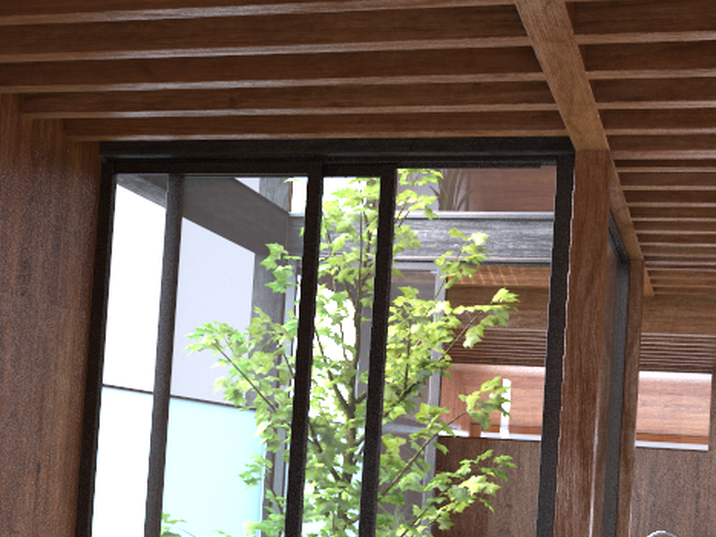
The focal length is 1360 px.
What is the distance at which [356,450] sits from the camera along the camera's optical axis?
14.0ft

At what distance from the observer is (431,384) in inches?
247

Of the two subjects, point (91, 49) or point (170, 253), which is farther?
point (170, 253)

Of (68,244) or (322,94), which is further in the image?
(68,244)

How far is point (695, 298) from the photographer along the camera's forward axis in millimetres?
7284

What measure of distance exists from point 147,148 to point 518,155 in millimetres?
1209

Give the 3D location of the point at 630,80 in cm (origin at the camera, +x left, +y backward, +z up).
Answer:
(-70, -360, 48)

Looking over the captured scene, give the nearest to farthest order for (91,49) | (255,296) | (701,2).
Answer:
(701,2), (91,49), (255,296)

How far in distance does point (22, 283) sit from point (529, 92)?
1.58 metres

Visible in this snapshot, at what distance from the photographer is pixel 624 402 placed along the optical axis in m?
6.05

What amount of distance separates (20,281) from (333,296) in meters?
0.99

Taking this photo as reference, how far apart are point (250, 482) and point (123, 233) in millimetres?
939

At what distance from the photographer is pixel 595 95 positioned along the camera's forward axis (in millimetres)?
3611

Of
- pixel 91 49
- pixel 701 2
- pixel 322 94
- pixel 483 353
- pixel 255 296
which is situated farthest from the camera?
pixel 483 353

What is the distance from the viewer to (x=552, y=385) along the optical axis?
13.5ft

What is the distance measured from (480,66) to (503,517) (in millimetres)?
6424

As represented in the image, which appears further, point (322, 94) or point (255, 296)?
point (255, 296)

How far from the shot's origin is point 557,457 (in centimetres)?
407

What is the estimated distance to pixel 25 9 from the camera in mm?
3114

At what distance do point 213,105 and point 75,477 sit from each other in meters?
1.35

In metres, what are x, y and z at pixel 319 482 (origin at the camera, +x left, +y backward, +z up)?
(0.12, -4.27, -0.68)

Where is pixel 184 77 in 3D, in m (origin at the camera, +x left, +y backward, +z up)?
(0.46, -3.61, 0.50)

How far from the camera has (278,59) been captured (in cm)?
355
